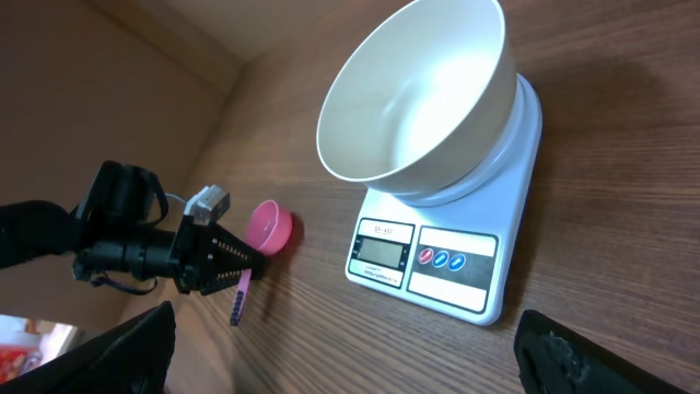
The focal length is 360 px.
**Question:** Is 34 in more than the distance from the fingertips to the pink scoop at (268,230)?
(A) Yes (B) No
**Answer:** (A) Yes

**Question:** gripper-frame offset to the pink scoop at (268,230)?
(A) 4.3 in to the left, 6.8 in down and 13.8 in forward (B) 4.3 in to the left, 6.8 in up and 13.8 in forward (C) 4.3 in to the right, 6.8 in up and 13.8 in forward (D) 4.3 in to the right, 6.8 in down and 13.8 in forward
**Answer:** (A) 4.3 in to the left, 6.8 in down and 13.8 in forward

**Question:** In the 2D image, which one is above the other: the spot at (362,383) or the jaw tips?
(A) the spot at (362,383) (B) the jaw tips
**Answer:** (B) the jaw tips

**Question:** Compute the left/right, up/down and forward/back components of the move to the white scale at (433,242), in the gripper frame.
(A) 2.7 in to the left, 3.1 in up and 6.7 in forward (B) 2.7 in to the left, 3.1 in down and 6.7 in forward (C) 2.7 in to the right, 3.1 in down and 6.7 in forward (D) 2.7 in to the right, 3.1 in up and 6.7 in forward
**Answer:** (C) 2.7 in to the right, 3.1 in down and 6.7 in forward

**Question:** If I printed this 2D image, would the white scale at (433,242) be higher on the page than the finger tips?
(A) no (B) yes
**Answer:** (B) yes

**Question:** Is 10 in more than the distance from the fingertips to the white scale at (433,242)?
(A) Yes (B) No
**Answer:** (A) Yes

